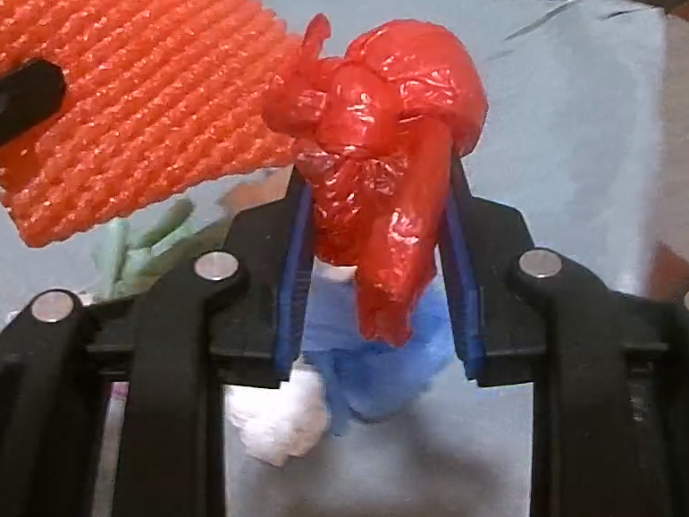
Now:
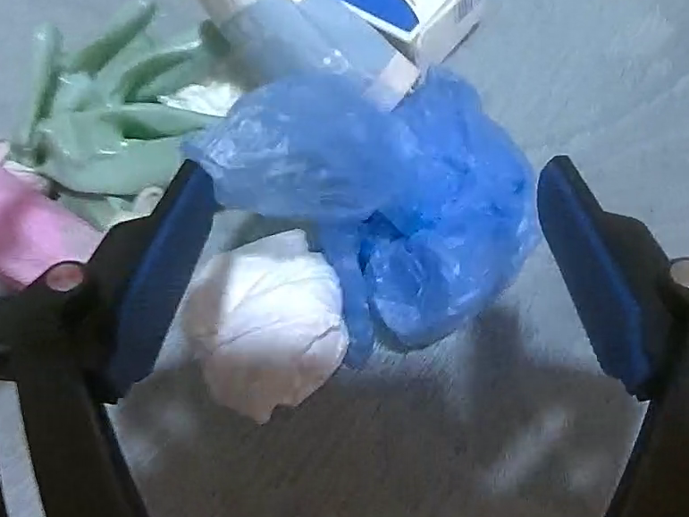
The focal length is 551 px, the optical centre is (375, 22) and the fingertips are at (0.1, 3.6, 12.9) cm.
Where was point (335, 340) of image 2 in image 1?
[320, 415]
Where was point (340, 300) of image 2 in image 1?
[322, 391]
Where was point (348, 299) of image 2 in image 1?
[328, 391]
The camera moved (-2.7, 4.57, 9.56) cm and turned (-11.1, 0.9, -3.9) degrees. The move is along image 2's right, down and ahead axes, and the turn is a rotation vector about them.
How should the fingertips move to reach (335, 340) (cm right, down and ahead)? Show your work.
Match in image 1: (320, 415)
Lens distortion: too large to triangulate
Depth by eye ≈ 12.8 cm
Right of the camera ≈ -1.1 cm
Down from the camera ≈ 8.4 cm
From the fingertips = (right, down, depth) - fingertips = (-1.1, 8.4, 12.8) - (0.1, 3.6, 12.9) = (-1.2, 4.8, -0.1) cm
Between the fingers? no
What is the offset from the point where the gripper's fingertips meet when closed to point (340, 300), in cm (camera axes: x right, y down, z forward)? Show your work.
Match in image 1: (322, 391)
Lens distortion: too large to triangulate
Depth by eye ≈ 13.7 cm
Right of the camera ≈ -1.0 cm
Down from the camera ≈ 7.6 cm
From the fingertips = (right, down, depth) - fingertips = (-1.0, 7.6, 13.7) - (0.1, 3.6, 12.9) = (-1.1, 4.0, 0.8) cm
Between the fingers? no
